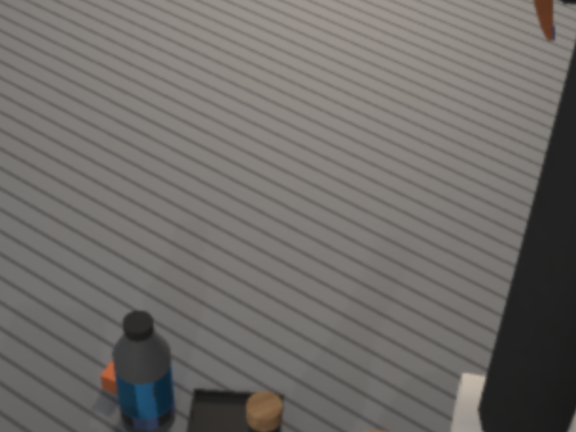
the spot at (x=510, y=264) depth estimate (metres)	1.38
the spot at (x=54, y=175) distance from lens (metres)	1.48
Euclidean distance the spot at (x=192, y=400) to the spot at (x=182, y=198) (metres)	0.34
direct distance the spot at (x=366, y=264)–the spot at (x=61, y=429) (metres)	0.43
